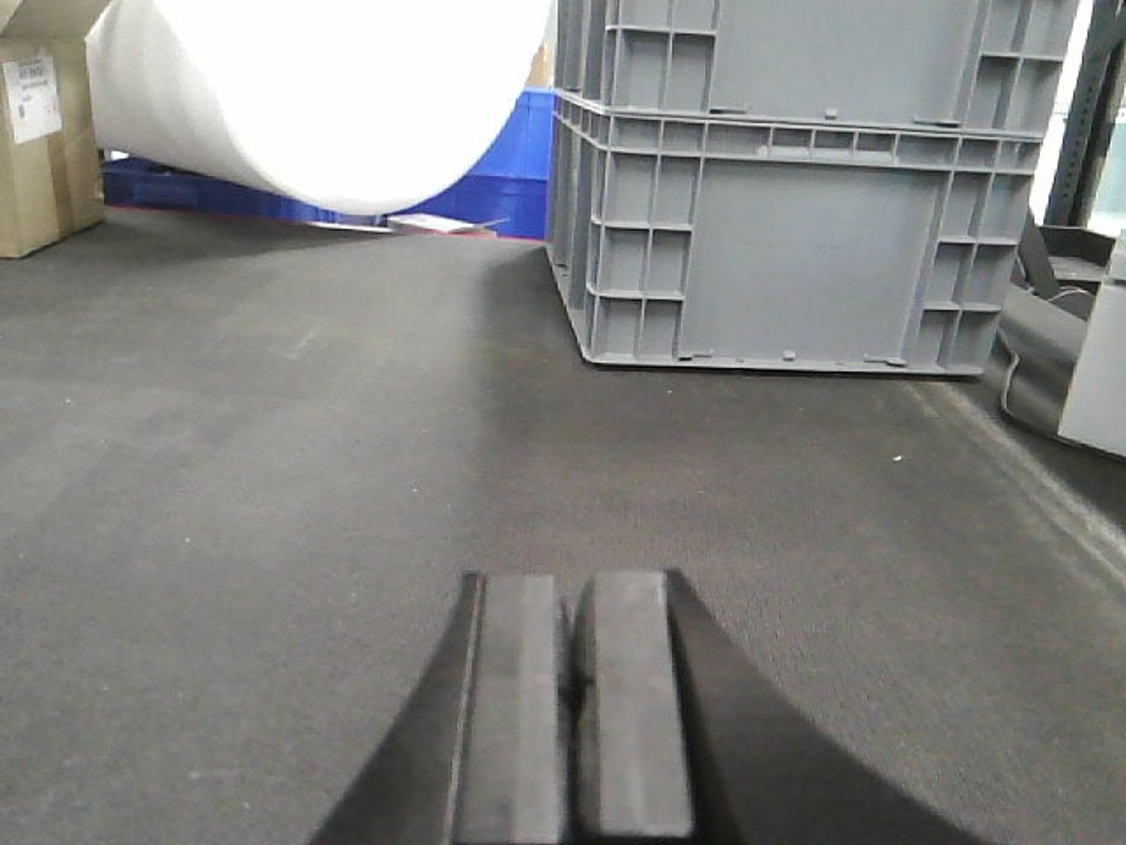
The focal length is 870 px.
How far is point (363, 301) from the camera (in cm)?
100.9
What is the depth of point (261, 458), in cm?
61.9
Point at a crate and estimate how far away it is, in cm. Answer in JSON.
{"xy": [792, 196], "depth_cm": 80.4}
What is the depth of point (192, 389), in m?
0.730
